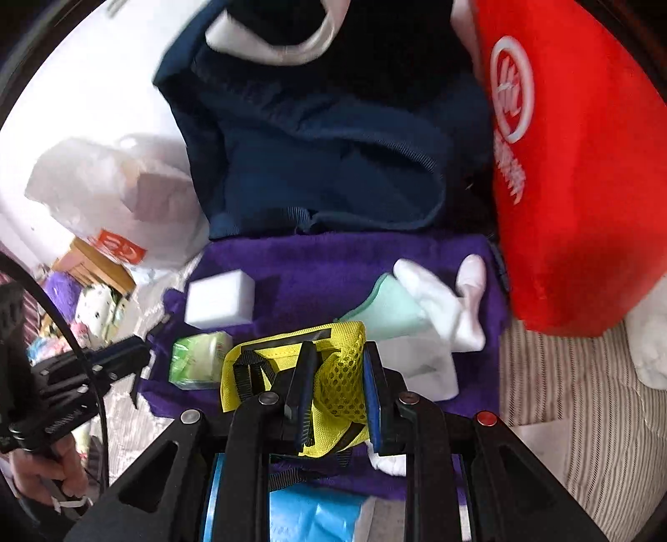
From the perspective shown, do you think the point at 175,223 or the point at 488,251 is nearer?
the point at 488,251

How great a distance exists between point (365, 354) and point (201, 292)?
8.92 inches

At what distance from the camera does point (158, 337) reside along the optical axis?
24.1 cm

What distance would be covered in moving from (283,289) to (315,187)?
120 millimetres

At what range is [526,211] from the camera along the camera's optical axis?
13.6cm

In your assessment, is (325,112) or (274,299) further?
(274,299)

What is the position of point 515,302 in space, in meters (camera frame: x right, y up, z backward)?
(0.141, -0.015, -0.169)

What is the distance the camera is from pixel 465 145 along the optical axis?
185 mm

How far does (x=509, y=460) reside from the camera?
48mm

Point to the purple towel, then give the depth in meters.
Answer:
(317, 267), 0.268 meters

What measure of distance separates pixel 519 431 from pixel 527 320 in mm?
87

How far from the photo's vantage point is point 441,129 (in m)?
0.179

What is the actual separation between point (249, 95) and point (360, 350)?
0.674ft

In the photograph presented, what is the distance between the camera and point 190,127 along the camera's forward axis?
0.254 meters

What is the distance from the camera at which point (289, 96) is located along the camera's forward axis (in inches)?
6.56

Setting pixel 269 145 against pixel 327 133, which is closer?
pixel 327 133

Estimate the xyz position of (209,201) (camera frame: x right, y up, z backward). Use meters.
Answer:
(-0.187, 0.119, -0.322)

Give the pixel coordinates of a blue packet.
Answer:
(312, 517)

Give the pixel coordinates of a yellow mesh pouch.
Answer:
(333, 375)

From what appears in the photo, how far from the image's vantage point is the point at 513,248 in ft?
0.551
